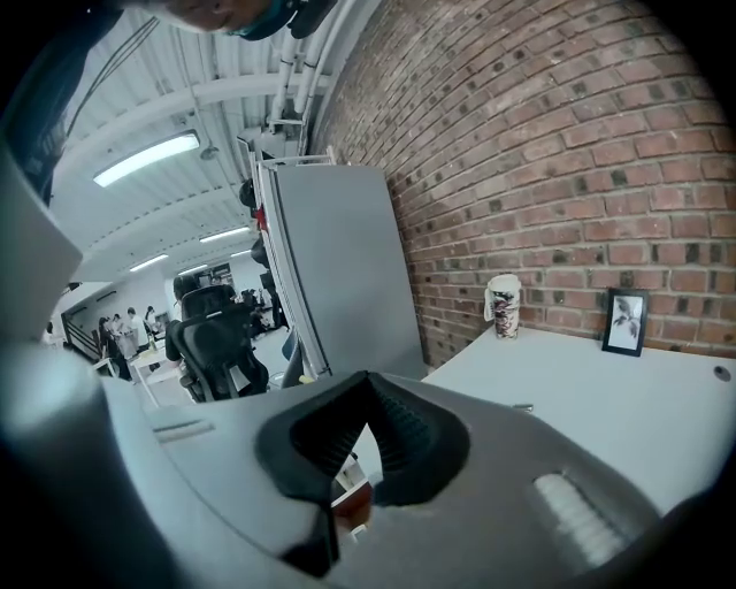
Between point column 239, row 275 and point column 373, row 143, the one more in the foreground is point column 373, row 143.
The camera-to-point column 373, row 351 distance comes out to 29.7 inches.
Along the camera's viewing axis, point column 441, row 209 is 24.2 inches out.
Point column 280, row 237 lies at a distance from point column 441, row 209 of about 24.0 inches.
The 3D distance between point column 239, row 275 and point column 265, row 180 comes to 164.6 inches.
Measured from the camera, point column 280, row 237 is 21.7 inches away.
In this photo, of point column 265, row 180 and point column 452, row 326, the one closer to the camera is point column 265, row 180.
